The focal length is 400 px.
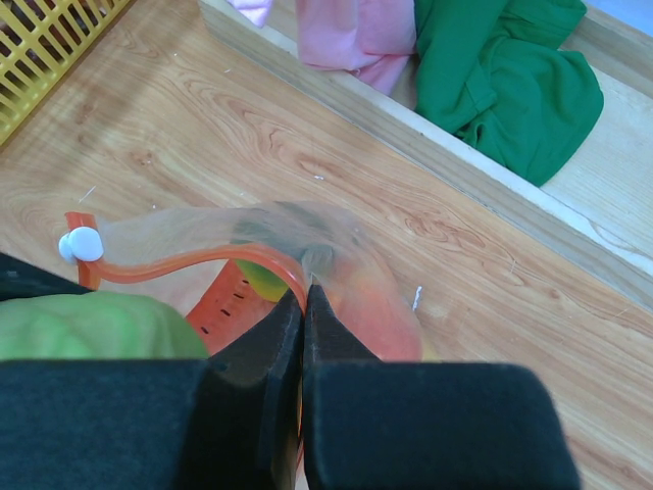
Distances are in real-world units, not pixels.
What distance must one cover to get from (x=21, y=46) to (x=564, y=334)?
0.58 m

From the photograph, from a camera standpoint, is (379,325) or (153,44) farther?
(153,44)

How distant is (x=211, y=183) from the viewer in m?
0.41

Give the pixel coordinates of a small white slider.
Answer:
(81,244)

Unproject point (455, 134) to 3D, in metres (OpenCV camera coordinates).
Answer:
(0.132, -0.108, 0.394)

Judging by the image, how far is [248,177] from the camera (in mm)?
409

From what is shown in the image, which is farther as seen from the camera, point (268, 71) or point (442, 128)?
point (268, 71)

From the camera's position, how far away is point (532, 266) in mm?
390

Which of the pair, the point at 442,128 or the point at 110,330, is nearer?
the point at 110,330

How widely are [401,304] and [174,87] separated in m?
0.34

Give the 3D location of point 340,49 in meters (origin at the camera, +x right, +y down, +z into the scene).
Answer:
(0.015, -0.167, 0.342)

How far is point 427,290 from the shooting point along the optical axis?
1.254 ft

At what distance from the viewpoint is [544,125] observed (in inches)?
15.83

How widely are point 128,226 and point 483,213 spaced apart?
356 mm

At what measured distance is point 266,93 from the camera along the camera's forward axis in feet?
1.43

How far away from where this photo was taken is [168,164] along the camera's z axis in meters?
0.41

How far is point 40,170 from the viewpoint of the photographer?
40.7 centimetres

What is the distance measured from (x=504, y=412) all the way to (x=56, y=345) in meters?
0.10
